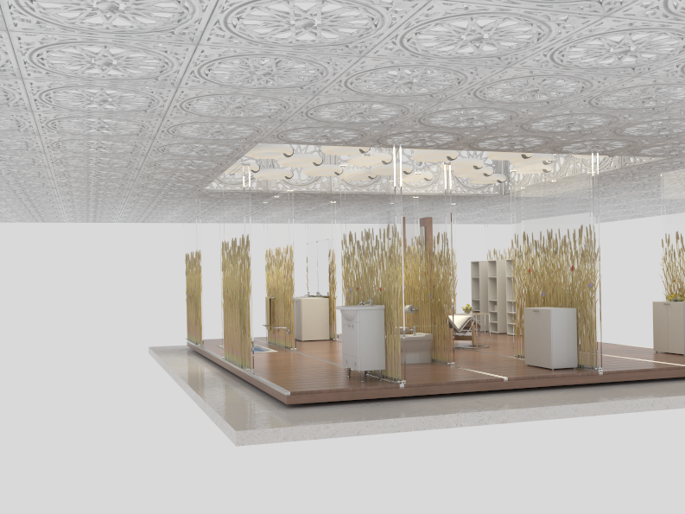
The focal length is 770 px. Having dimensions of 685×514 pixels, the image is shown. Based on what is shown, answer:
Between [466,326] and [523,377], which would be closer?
[523,377]

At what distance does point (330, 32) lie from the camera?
5.23 meters

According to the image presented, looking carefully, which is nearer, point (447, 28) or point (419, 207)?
point (447, 28)

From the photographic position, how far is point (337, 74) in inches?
248

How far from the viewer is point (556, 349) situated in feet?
30.0

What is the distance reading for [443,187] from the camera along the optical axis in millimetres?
9861

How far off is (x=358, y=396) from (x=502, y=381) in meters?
1.70

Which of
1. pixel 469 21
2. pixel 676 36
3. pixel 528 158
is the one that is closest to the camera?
pixel 469 21

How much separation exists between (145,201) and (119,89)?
9.05 m

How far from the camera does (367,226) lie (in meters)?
8.93

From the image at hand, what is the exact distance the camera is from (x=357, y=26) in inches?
202

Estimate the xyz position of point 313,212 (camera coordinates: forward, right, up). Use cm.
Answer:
(1538, -57, 89)

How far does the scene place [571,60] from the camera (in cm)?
607

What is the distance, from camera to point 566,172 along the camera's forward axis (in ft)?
31.1

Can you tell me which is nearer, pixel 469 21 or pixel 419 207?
pixel 469 21

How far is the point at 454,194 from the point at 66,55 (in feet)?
35.4

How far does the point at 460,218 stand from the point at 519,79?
15119 mm

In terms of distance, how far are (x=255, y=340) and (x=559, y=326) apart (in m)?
7.01

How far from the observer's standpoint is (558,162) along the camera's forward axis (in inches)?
379

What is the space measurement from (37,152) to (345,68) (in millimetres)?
5114

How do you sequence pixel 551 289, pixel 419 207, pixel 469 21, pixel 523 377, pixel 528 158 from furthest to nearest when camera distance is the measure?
pixel 528 158 > pixel 419 207 > pixel 551 289 > pixel 523 377 > pixel 469 21

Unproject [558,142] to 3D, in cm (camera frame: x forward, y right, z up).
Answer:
(973, 271, 143)

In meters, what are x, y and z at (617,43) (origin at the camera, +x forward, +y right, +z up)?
(5.67, 1.99, 1.55)
